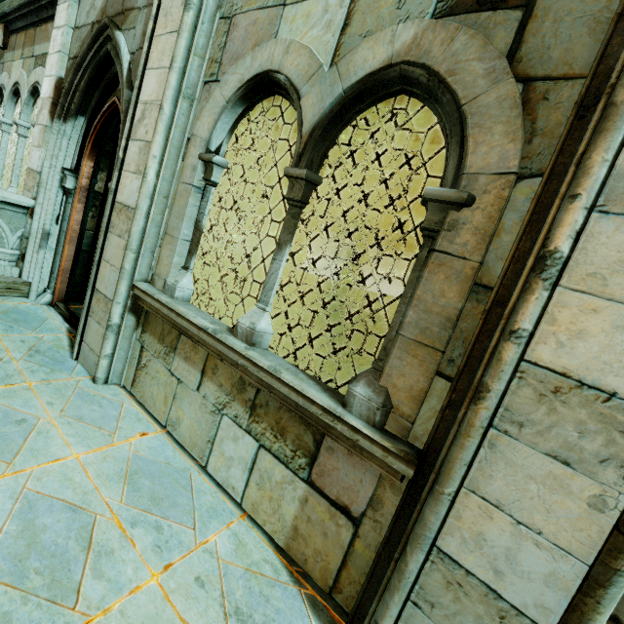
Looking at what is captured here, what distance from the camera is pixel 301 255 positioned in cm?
220

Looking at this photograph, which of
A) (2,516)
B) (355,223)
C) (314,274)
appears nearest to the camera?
(2,516)

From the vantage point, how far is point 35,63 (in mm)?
4832

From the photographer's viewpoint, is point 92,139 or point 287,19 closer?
point 287,19

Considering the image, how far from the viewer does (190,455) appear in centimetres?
245

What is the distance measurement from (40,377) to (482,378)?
11.2 feet

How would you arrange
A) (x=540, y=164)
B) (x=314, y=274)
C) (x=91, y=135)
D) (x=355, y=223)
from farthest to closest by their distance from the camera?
(x=314, y=274) > (x=355, y=223) > (x=91, y=135) > (x=540, y=164)

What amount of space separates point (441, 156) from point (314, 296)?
10.6m

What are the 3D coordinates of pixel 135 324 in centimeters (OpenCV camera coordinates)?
(-165, 11, 292)

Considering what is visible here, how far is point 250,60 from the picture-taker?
7.43 feet

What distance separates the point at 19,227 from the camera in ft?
13.6

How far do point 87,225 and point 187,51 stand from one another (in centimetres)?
310

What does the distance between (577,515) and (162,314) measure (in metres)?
2.72

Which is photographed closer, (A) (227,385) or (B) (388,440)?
(B) (388,440)

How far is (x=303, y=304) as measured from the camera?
768 centimetres

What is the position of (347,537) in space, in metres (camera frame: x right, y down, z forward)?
(0.19, 1.22, 1.69)

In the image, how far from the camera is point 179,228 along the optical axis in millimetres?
2617

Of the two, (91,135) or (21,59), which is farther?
(21,59)

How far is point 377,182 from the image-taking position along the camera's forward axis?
50.6 ft

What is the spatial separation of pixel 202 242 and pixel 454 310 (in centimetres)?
207

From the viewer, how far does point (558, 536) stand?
1.10 meters

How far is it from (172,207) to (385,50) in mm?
1962

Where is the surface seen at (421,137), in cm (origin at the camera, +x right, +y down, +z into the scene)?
(506, -802, 1438)
